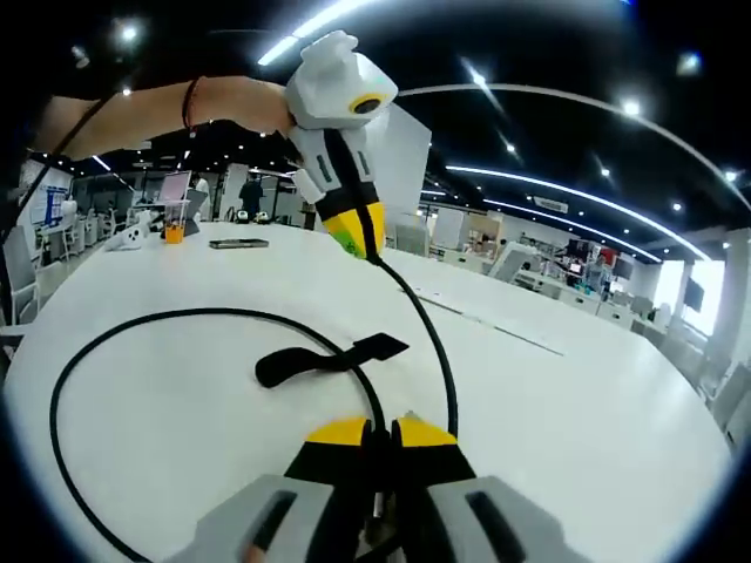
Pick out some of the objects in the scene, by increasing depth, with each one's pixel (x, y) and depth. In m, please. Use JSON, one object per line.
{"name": "black velcro strap", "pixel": [277, 367], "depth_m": 0.140}
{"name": "orange cup", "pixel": [174, 235], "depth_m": 0.502}
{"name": "office chair", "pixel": [513, 256], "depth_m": 0.962}

